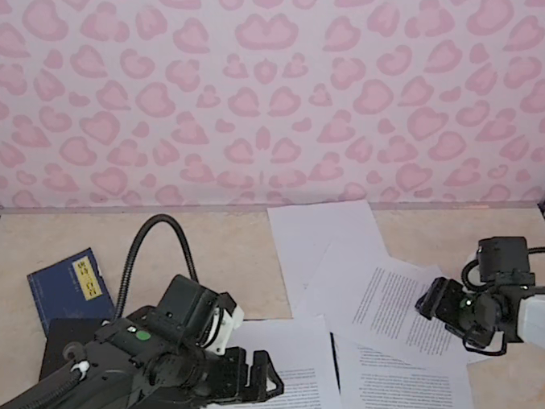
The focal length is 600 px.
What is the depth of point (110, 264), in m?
1.150
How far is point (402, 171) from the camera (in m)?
1.208
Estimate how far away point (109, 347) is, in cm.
60.6
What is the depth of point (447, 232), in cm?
119.8
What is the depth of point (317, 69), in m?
1.033
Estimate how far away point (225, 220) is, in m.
1.220
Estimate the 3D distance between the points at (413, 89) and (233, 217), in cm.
41.5
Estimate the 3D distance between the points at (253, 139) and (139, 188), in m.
0.260
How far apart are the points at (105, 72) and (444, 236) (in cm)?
71.5
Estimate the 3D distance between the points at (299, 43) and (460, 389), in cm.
62.4
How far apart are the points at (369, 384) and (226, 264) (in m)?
0.347
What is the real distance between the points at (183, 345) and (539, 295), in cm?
42.6
